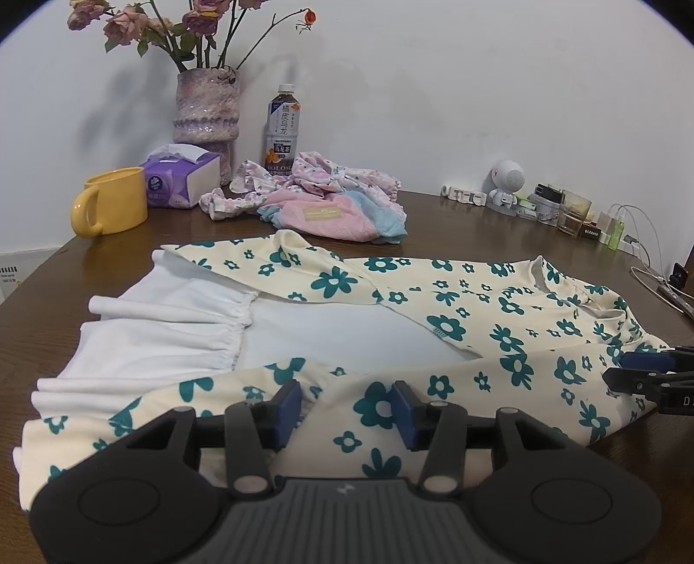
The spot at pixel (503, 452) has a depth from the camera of 0.07 m.
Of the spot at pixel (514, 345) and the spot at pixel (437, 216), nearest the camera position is the spot at pixel (514, 345).
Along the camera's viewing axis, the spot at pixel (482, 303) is 0.27 m out.
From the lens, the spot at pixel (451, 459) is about 0.07 m away.
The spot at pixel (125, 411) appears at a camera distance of 0.13 m.
